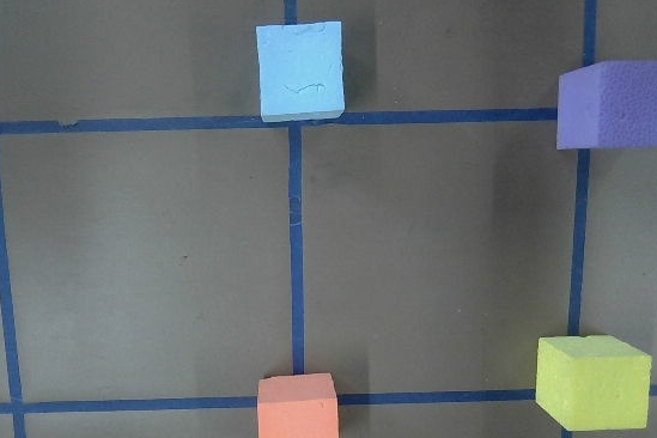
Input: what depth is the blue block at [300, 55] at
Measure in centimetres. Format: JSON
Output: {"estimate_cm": 38.3}
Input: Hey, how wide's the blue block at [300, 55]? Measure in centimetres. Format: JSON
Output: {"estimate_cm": 5.6}
